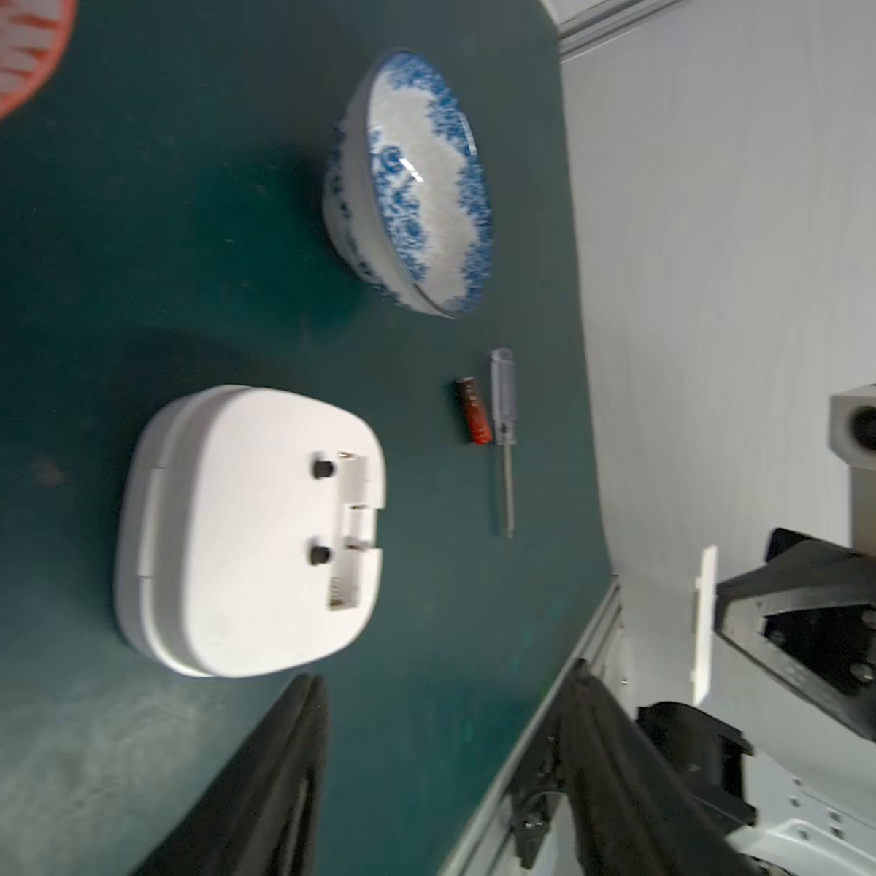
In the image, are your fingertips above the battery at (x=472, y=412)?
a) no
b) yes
a) no
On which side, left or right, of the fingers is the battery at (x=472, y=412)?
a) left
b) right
b) right
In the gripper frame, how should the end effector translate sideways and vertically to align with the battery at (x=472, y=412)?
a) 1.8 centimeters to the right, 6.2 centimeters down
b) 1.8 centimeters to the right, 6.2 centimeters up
a) 1.8 centimeters to the right, 6.2 centimeters down
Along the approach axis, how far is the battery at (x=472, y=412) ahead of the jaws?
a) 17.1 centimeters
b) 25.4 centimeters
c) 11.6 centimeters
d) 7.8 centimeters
b) 25.4 centimeters
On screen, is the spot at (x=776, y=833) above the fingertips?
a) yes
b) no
b) no
